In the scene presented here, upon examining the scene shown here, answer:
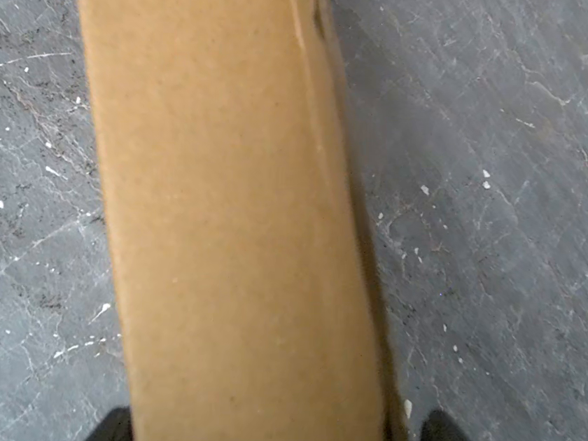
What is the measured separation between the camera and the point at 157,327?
8.7cm

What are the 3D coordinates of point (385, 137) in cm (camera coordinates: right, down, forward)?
(5.8, -5.1, 30.1)

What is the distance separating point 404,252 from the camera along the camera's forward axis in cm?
29.9

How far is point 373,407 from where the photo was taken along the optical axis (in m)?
0.089

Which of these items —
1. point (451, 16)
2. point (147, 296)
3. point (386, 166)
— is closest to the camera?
point (147, 296)

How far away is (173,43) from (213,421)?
0.065 meters

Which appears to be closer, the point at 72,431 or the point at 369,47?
the point at 72,431

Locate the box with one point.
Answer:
[225, 148]

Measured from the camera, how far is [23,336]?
0.712 ft

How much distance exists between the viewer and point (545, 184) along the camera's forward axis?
351mm

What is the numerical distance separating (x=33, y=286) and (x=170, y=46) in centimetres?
17.5

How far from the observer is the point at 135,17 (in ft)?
0.284

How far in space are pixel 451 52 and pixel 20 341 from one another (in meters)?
0.307

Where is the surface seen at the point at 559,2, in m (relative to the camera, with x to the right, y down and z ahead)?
(0.217, -0.168, 0.376)

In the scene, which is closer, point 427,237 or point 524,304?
point 427,237

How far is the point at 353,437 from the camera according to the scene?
8.7 cm

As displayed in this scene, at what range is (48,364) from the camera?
0.724ft

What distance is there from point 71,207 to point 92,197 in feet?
0.035
